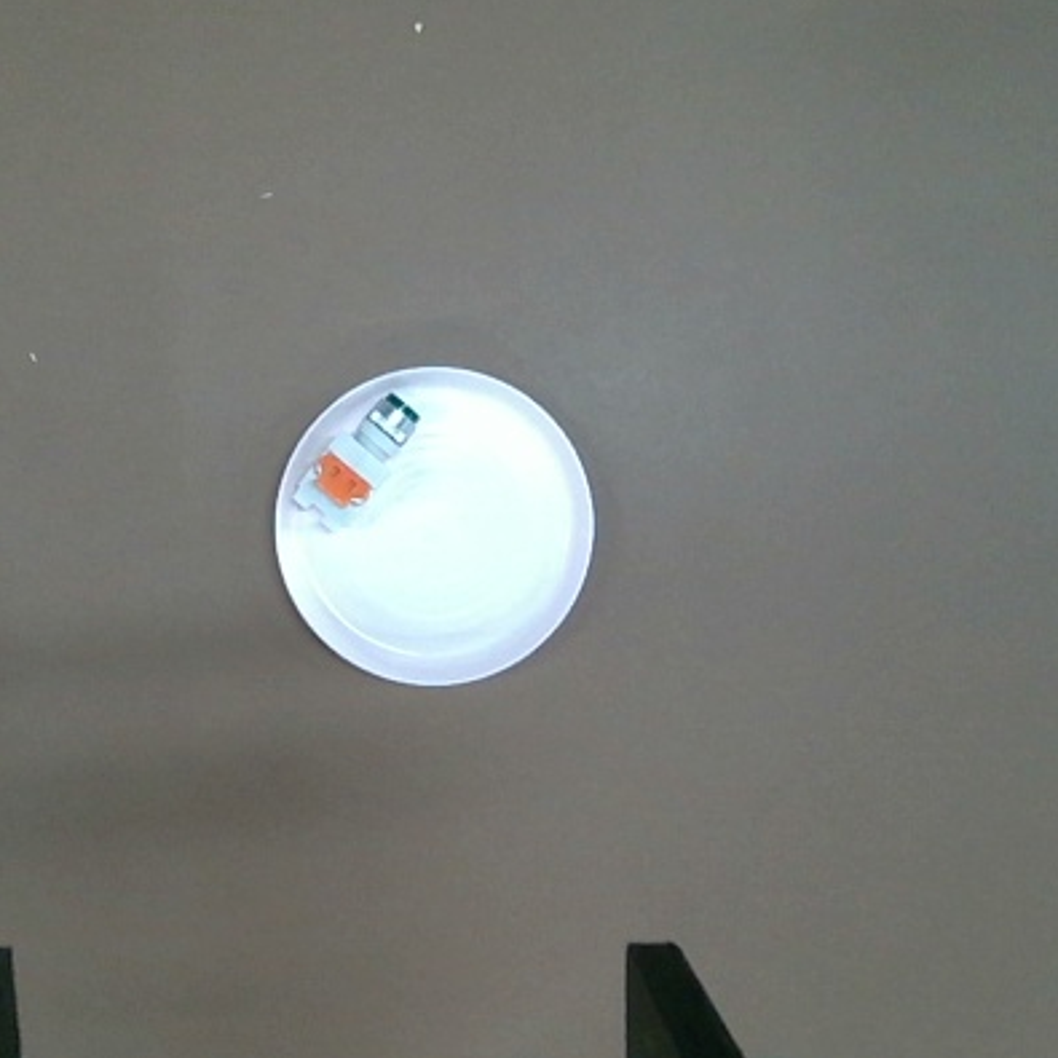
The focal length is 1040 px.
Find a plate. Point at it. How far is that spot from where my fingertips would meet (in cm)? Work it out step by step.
Where the fingertips would meet: pixel (321, 965), depth ≈ 16.4 cm
Plate: pixel (451, 577), depth ≈ 61.8 cm
Ahead = object depth - fingertip depth = 61.8 - 16.4 = 45.4 cm
Right of the fingertips ≈ 4.8 cm
Down from the fingertips ≈ -6.6 cm
Distance = √(ahead² + right² + down²) = √(45.4² + 4.8² + (-6.6)²) = 46.1 cm
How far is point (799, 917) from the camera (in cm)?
63.7
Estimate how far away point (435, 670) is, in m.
0.62
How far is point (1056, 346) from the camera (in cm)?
60.3
